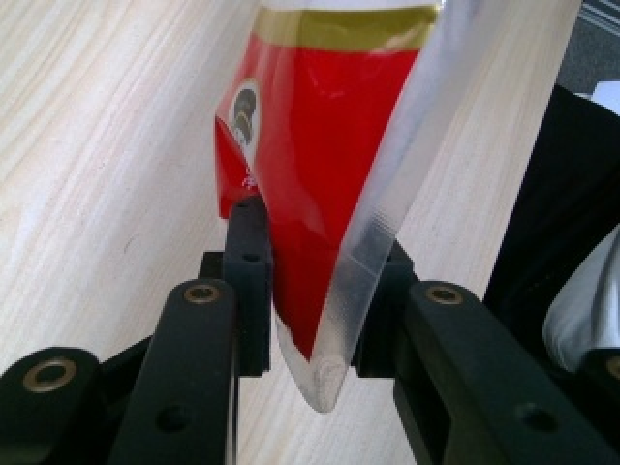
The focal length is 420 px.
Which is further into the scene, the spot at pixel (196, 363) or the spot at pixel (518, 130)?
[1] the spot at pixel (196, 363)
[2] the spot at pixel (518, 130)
2
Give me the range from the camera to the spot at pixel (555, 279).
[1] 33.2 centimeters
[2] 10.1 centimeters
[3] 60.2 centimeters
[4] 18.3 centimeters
1
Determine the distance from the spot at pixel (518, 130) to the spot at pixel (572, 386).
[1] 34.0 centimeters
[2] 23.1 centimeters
2
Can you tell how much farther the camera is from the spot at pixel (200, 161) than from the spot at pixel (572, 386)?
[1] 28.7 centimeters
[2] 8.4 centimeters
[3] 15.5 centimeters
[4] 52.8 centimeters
3
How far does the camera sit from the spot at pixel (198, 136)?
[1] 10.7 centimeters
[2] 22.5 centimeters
2
